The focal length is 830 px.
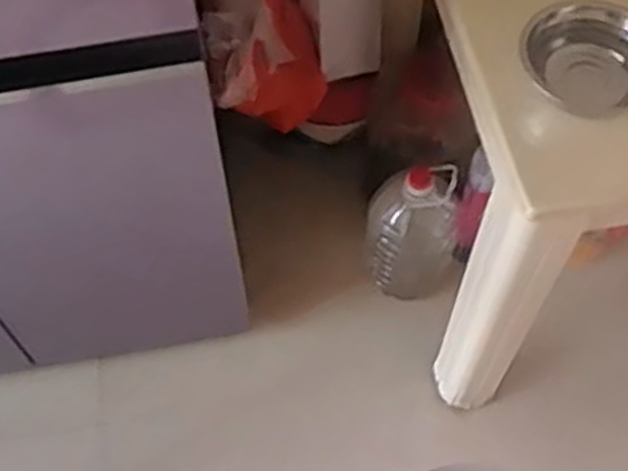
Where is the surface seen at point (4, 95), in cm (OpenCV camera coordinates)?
(-35.9, -16.3, 94.8)

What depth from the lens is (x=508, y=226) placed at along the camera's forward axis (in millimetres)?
1034

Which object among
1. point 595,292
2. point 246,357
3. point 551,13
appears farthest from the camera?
point 595,292

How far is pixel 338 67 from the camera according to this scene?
1597mm

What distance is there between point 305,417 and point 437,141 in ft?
1.938

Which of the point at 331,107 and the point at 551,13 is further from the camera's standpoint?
the point at 331,107

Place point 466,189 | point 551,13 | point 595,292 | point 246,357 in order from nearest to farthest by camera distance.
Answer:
point 551,13 < point 466,189 < point 246,357 < point 595,292

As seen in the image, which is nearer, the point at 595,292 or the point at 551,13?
the point at 551,13

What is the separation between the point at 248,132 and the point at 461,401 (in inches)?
30.18

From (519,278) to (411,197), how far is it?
16.31 inches

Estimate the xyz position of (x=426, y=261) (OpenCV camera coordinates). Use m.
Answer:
(0.217, 0.050, 1.611)

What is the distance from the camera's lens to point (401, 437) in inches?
62.46

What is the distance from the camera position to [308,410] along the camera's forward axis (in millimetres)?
1631

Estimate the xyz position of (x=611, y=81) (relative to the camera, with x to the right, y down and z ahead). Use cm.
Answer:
(34.3, -17.7, 96.8)

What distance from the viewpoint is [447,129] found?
1523 millimetres

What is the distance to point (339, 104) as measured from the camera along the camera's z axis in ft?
5.430

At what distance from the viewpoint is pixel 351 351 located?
1.650 meters

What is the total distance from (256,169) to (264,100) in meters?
0.423

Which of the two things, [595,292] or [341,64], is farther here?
[595,292]

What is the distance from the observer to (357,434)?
1594mm

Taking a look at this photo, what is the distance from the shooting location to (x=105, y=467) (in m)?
1.607

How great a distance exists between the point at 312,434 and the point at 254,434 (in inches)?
4.50

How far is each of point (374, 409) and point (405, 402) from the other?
60 millimetres
